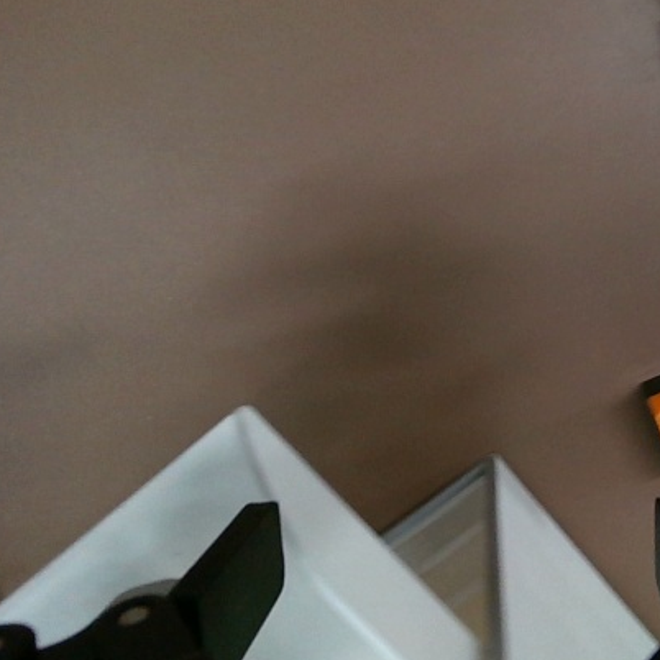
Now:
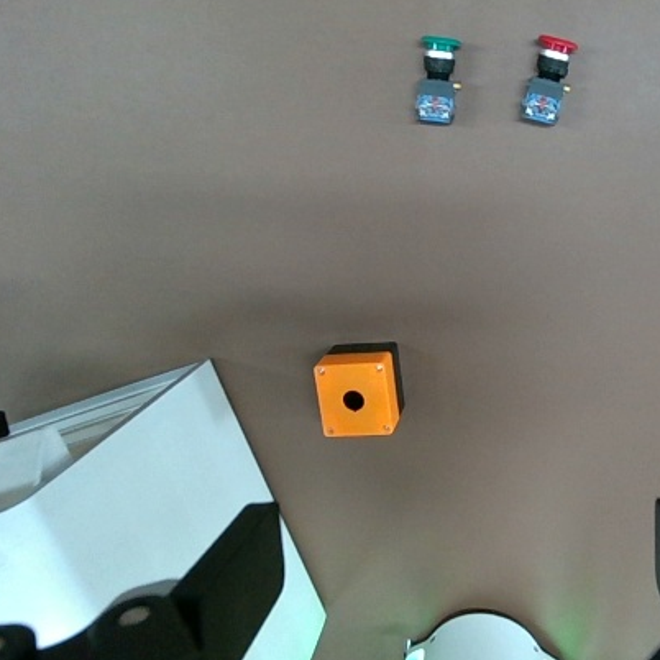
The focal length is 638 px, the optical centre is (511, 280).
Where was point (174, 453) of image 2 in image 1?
[545, 584]
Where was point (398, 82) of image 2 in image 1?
[641, 26]
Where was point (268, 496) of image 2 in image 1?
[611, 593]
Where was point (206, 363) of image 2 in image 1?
[496, 460]
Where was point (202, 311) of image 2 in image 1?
[470, 398]
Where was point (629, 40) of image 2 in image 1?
out of view
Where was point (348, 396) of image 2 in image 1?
out of view
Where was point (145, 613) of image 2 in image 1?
on the gripper
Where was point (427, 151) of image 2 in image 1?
out of view
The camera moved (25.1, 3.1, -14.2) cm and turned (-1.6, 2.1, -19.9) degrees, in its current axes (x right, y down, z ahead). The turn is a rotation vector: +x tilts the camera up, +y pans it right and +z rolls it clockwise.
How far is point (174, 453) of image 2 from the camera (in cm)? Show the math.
Match in image 1: (545, 584)
Lens distortion: small
Without the rotation = (545, 584) rotated by (1.6, -2.1, 19.9) degrees = (421, 553)
Disparity in x = 421 - 174 = 247 px
Pixels from centre = 421 - 511 = -90 px
Depth = (focal length × move right - pixels from centre × move ahead) / disparity = (638 × 25.1 - (-90) × (-14.2)) / 247 = (16013.8 - 1278) / 247 = 14735.8 / 247 = 59.7 cm
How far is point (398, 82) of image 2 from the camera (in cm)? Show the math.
Match in image 1: (641, 26)
Lens distortion: small
Without the rotation = (641, 26) rotated by (1.6, -2.1, 19.9) degrees = (700, 64)
Disparity in x = 700 - 398 = 302 px
Pixels from centre = 700 - 511 = 189 px
Depth = (focal length × move right - pixels from centre × move ahead) / disparity = (638 × 25.1 - 189 × (-14.2)) / 302 = (16013.8 - (-2683.8)) / 302 = 18697.6 / 302 = 61.9 cm
